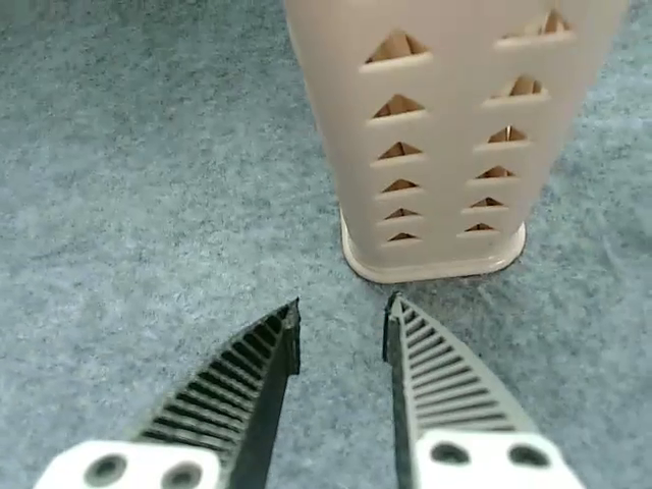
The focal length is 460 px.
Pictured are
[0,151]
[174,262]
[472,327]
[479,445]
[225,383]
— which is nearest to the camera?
[479,445]

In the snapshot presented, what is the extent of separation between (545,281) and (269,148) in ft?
0.45

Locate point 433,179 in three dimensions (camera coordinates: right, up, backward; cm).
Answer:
(3.0, 1.8, -12.9)

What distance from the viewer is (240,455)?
0.269ft

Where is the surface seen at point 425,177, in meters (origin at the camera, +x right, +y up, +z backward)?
(0.028, 0.018, -0.128)

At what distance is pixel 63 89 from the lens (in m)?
0.28

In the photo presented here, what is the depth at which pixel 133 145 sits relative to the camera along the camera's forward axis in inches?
9.67

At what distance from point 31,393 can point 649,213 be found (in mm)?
258

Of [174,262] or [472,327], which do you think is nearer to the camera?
[472,327]

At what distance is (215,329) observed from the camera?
7.41 inches

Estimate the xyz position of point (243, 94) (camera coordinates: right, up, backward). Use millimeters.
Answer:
(-44, 81, -249)

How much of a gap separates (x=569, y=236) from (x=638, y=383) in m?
0.06

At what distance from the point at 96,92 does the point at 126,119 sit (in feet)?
0.12

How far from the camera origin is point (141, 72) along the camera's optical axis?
0.27m

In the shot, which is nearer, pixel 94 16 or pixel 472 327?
pixel 472 327

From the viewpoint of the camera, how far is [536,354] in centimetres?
16.3

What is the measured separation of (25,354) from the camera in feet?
0.65

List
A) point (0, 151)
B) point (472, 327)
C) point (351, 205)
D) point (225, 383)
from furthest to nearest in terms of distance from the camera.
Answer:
point (0, 151) → point (472, 327) → point (351, 205) → point (225, 383)

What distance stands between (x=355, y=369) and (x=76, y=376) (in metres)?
0.12

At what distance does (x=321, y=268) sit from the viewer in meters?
0.19

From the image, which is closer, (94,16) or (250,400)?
(250,400)

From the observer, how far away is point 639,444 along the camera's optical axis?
14.5 cm

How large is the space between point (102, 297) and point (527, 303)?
17.7cm
